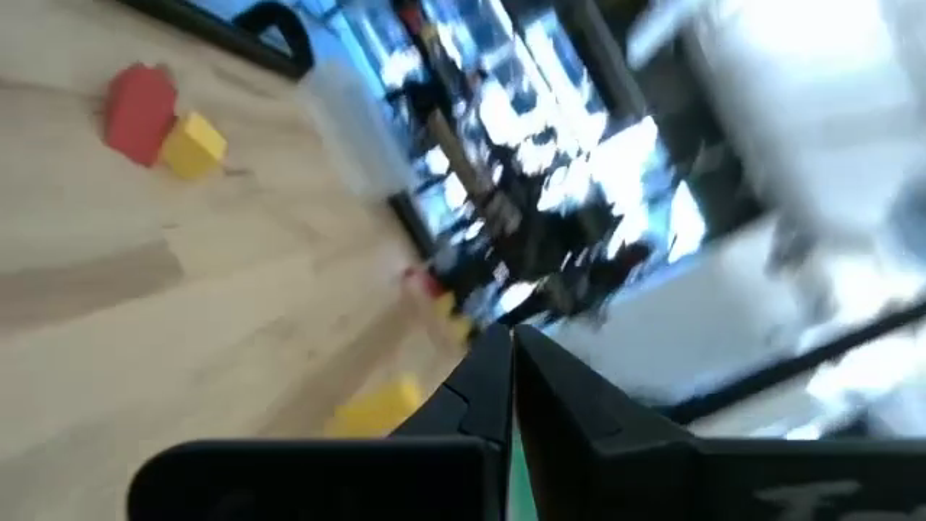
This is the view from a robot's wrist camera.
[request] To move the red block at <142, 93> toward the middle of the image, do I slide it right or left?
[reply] right
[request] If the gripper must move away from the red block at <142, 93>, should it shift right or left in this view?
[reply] right
